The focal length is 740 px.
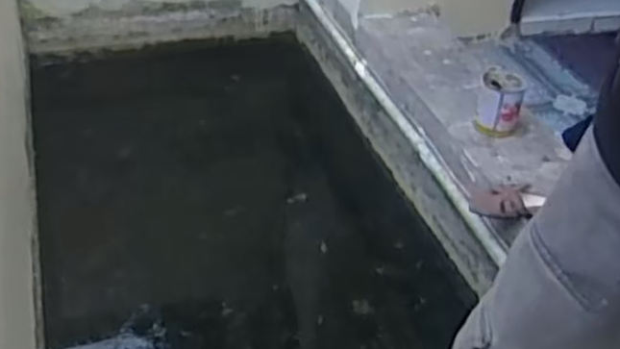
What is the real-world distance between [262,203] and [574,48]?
4.155ft

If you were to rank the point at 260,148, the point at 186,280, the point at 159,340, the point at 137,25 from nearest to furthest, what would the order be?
the point at 159,340
the point at 186,280
the point at 260,148
the point at 137,25

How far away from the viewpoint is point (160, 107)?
2.509 meters

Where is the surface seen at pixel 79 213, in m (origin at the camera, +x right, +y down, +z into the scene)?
(-0.625, 0.107, 2.005)

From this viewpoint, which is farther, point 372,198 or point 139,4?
point 139,4

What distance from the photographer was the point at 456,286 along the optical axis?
189.3 centimetres

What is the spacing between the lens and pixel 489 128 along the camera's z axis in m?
1.798

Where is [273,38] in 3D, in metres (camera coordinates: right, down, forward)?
(-0.141, -0.524, 2.867)

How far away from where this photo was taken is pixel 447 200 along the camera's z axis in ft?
6.207

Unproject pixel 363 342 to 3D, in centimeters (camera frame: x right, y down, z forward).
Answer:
(12.4, 38.9, 171.2)

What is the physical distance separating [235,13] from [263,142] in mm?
598

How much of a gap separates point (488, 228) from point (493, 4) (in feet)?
3.703

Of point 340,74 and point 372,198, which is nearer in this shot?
point 372,198

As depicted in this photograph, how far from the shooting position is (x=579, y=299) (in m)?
0.580

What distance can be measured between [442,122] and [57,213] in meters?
1.050

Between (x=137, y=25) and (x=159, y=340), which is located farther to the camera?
(x=137, y=25)

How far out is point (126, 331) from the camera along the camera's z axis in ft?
5.471

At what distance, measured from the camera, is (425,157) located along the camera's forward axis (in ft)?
6.329

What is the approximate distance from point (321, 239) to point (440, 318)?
399mm

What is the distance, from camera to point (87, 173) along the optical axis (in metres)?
2.171

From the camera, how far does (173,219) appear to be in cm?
205.4

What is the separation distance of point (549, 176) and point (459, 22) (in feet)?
3.012

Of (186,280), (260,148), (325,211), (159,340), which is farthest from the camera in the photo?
(260,148)
